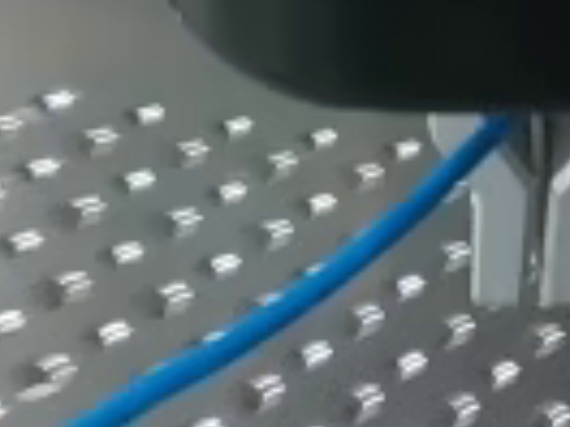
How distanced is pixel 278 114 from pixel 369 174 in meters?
0.026

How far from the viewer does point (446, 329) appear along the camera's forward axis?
0.900 feet

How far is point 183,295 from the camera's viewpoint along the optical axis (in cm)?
27.1

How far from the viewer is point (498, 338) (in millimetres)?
275

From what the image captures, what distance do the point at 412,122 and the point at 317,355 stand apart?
0.073 m

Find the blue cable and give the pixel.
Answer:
[157,386]

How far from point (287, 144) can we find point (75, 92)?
48mm

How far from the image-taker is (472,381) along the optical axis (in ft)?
0.876

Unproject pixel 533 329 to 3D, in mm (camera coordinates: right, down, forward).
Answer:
(53, 25, 278)

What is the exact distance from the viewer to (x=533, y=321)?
279 millimetres

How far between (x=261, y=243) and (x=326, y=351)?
0.030 metres

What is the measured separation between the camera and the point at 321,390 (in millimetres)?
261

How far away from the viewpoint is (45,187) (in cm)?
28.3

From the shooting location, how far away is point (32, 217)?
27.8cm

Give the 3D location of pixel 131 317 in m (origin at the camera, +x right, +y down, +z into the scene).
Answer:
(-0.030, 0.021, 0.266)
